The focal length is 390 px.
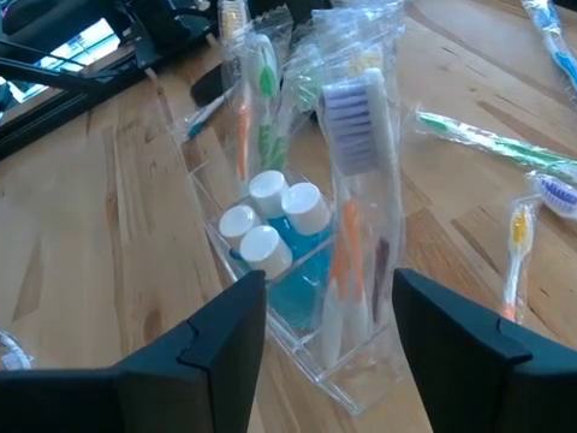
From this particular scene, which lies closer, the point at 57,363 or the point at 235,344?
the point at 235,344

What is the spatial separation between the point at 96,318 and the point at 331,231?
9.85 inches

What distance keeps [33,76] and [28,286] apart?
0.332m

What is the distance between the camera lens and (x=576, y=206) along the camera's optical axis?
243 mm

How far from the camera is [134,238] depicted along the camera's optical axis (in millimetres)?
394

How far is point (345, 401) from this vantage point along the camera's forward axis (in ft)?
0.763

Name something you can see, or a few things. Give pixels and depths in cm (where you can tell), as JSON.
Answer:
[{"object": "toothbrushing station", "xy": [291, 259], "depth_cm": 20.9}, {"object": "purple-bristled wrapped brush", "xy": [357, 132]}]

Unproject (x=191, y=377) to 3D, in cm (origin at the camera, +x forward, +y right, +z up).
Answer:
(5.4, -1.3, -2.2)

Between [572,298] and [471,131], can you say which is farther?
[471,131]

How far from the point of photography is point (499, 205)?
0.271 m

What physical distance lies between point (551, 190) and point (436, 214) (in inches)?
2.96

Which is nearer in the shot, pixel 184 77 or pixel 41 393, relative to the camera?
pixel 41 393

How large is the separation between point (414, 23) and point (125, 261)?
16.12 inches

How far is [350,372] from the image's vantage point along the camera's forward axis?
0.794ft

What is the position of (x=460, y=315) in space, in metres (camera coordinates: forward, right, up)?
(0.074, 0.034, -0.019)

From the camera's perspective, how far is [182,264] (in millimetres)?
350

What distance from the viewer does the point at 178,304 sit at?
32.3cm

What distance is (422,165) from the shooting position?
1.042 feet
